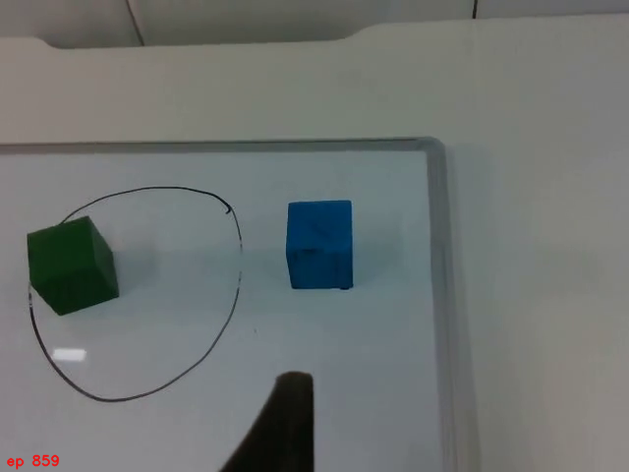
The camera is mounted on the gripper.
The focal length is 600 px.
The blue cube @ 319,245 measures 2in across.
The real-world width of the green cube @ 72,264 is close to 3in.
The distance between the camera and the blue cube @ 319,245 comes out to 17in.
